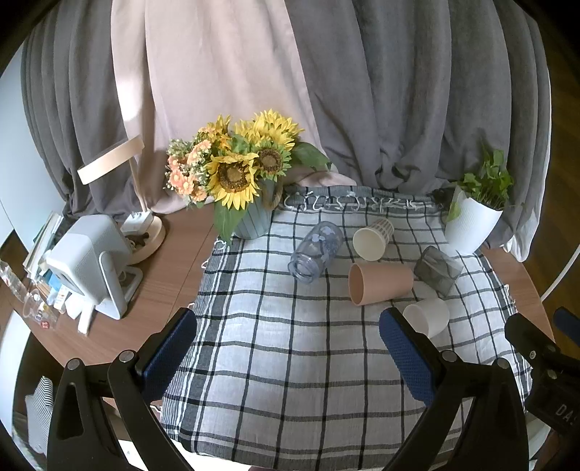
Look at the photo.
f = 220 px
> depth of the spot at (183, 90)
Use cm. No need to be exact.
38
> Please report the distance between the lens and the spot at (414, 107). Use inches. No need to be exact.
16
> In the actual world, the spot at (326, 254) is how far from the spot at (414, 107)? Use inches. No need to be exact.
17
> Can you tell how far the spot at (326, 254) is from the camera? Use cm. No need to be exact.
40
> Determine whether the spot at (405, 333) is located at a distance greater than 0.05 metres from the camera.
Yes
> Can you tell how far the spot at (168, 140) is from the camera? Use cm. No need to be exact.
53
